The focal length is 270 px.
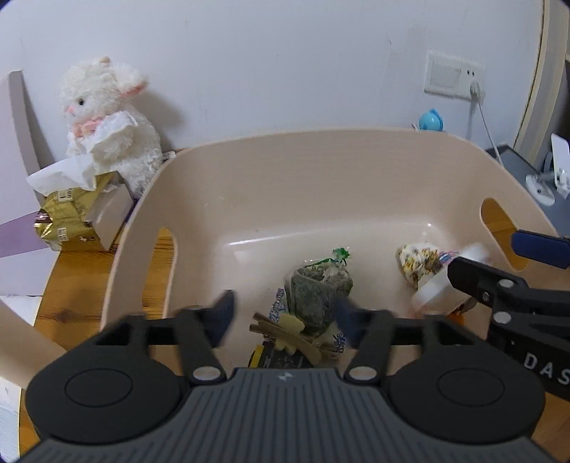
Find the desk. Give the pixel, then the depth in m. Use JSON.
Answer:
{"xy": [86, 271], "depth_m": 0.268}

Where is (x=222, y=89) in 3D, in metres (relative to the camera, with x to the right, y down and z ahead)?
(-0.106, -0.239, 0.392)

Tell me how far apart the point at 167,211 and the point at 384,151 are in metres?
0.196

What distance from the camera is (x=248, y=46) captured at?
1.129 feet

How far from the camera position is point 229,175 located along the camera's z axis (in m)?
0.230

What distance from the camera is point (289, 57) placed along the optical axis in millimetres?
367

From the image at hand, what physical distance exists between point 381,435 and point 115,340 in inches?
3.40

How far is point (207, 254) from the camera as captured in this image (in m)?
0.260

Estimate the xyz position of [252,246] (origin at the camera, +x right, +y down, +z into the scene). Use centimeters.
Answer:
(-3.5, 1.5, 27.8)

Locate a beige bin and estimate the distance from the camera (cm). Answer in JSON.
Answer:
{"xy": [249, 185], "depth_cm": 24.2}

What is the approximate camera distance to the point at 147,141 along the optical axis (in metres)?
0.356

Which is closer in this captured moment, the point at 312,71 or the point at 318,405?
the point at 318,405

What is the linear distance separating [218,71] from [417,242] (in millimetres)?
386

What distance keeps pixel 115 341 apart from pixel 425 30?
57.7 centimetres

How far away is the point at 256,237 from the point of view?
28.1 centimetres

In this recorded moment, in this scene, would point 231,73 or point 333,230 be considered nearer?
point 333,230

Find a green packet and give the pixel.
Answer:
(319, 292)

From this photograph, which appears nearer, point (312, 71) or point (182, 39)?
point (182, 39)

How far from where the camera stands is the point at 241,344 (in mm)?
210

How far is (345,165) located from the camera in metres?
0.237
